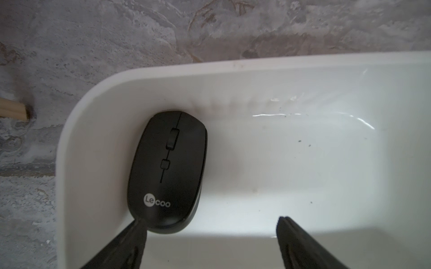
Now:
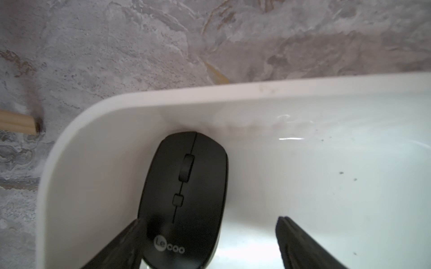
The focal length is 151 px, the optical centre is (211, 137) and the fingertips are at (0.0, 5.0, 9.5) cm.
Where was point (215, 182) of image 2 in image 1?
[196, 150]
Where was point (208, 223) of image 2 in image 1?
[190, 182]
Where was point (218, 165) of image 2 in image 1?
[199, 137]
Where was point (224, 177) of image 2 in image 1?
[204, 146]
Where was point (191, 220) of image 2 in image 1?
[176, 180]
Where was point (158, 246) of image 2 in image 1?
[147, 202]
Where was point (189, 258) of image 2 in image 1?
[174, 211]
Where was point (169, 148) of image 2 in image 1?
[157, 123]
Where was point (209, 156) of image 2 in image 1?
[192, 130]
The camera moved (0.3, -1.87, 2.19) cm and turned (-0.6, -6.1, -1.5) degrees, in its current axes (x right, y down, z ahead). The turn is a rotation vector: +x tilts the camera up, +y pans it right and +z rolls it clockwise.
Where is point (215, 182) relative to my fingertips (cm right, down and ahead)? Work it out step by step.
In image 1: (196, 150)
Lens distortion: small
Corrected for the turn = (196, 150) rotated by (0.6, 6.1, 1.5) degrees = (212, 148)
Disparity in y = 148 - 182 = -34 px
Pixels from centre = 148 - 137 = 11 px
Depth = (focal length * move down - pixels from centre * move ahead) / disparity = (151 * (-1.87) - 11 * 2.19) / (-34) = (-282.37 - 24.09) / (-34) = -306.46 / (-34) = 9.0 cm
Right of the camera ~ 0.2 cm
Down from the camera ~ 2.5 cm
From the fingertips = (right, down, depth) - fingertips = (0.2, 2.5, 9.0) - (0.0, 5.0, 9.5) = (0.2, -2.5, -0.5) cm
Would the fingertips close on that exact spot? no
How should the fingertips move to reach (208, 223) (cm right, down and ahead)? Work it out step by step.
In image 1: (190, 182)
Lens distortion: small
Corrected for the turn = (190, 182) rotated by (0.6, 6.1, 1.5) degrees = (205, 180)
Disparity in y = 180 - 223 = -43 px
Pixels from centre = 180 - 137 = 43 px
Depth = (focal length * move down - pixels from centre * move ahead) / disparity = (151 * (-1.87) - 43 * 2.19) / (-43) = (-282.37 - 94.17) / (-43) = -376.54 / (-43) = 8.8 cm
Right of the camera ~ -0.2 cm
Down from the camera ~ 4.7 cm
From the fingertips = (right, down, depth) - fingertips = (-0.2, 4.7, 8.8) - (0.0, 5.0, 9.5) = (-0.2, -0.3, -0.7) cm
Would the fingertips close on that exact spot? yes
